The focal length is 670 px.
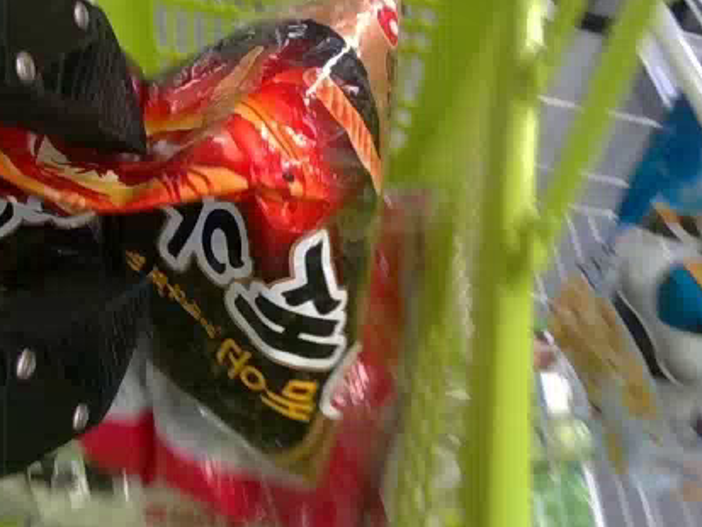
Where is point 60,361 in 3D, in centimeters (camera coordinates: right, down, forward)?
(-6.2, 2.1, 14.7)

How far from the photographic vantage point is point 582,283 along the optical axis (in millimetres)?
528

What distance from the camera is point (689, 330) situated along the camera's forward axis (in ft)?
1.40

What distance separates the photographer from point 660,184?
1.572 feet

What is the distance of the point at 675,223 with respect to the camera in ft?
1.50

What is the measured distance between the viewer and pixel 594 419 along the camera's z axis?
49.9 cm

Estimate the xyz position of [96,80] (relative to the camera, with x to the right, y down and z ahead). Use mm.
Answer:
(-59, -42, 153)

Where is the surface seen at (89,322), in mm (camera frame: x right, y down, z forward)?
(-58, 13, 153)

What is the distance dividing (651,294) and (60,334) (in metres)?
0.41

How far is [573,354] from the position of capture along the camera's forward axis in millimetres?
526

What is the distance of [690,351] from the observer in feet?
1.39

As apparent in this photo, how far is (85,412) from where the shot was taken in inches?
6.11

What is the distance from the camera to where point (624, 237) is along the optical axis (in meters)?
0.50
